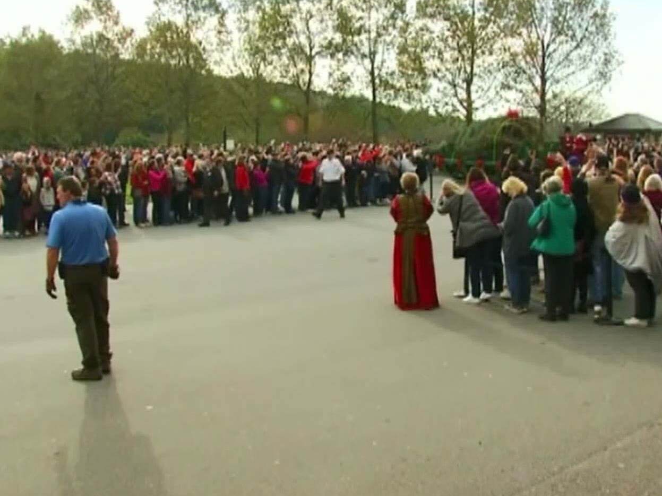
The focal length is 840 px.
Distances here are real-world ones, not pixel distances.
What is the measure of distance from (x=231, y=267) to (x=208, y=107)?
4195 cm

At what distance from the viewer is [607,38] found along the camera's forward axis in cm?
4286

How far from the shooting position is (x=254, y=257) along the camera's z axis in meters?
15.2

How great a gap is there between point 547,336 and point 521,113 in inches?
1337

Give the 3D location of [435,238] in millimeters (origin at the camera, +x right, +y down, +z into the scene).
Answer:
(2124, -184, 17148)

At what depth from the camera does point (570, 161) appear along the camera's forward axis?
1661 cm

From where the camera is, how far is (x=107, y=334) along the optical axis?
799 cm

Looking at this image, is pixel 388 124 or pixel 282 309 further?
pixel 388 124

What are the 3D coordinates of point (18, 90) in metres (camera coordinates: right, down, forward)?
(-23.13, -11.71, 63.84)

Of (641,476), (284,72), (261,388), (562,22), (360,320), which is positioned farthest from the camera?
(284,72)

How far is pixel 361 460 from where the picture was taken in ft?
18.6

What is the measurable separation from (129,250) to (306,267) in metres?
4.36

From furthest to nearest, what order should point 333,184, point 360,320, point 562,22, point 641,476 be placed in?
point 562,22 → point 333,184 → point 360,320 → point 641,476

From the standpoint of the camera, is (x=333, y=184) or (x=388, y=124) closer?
(x=333, y=184)

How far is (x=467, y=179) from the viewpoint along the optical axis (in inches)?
443

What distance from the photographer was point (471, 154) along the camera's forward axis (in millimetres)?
31011

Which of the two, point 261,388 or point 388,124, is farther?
point 388,124

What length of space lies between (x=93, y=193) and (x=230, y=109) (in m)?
35.6

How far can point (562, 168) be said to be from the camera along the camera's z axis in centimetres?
1252

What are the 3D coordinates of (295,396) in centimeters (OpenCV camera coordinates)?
(-30, 124, 711)

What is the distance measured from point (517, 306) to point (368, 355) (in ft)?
8.90

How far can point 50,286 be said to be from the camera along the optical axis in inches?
300

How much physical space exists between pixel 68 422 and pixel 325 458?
7.09ft
